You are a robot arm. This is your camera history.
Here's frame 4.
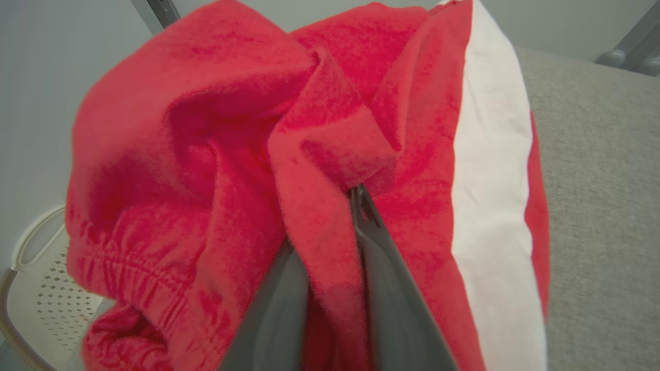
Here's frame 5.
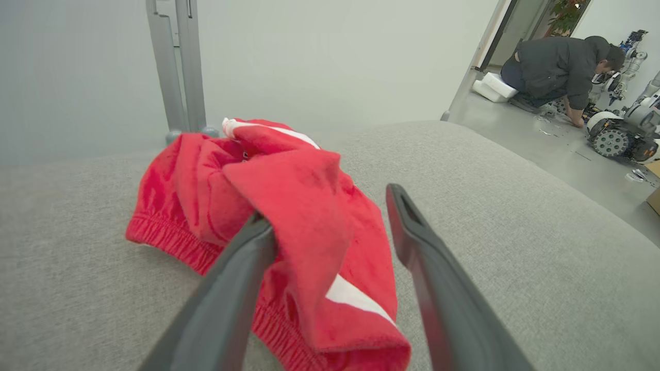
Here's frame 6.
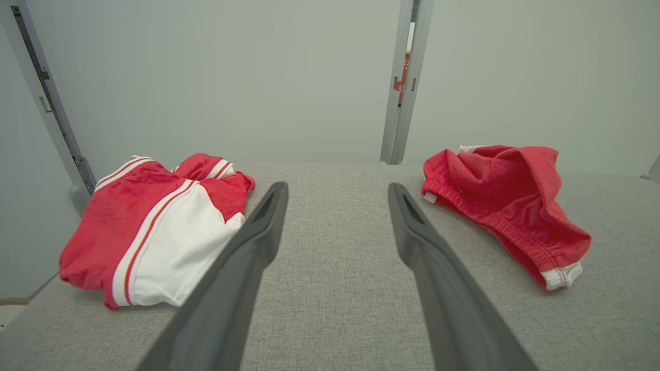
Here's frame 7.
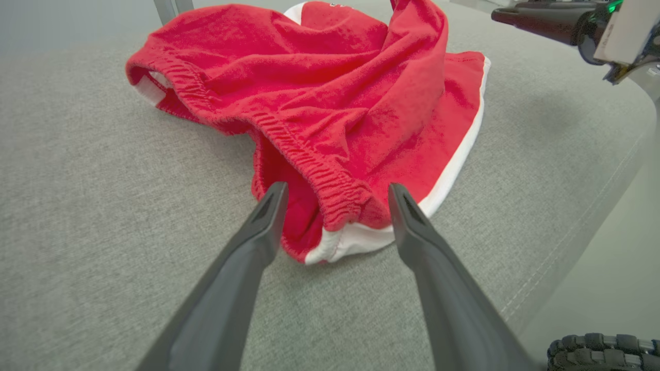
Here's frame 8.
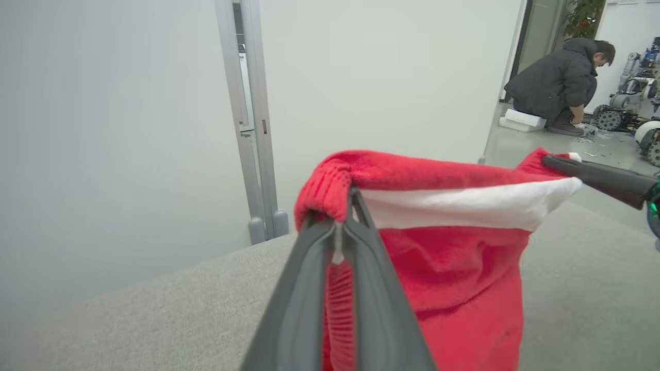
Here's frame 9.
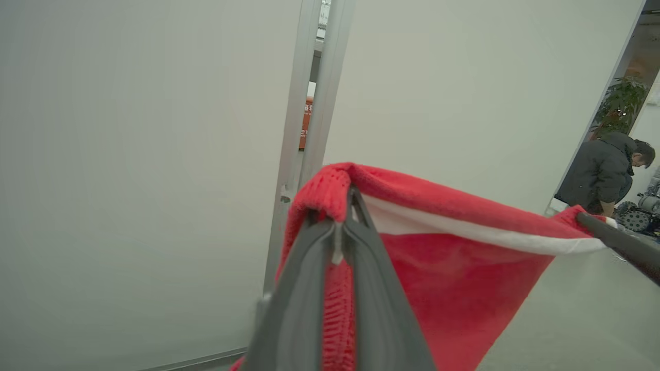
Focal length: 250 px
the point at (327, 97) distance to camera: 0.429 m
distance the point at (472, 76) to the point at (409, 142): 0.191 m
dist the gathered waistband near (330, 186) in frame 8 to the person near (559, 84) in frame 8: 3.199 m
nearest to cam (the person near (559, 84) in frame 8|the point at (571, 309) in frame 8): the point at (571, 309) in frame 8
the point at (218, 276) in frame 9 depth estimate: 0.475 m
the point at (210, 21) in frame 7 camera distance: 0.186 m
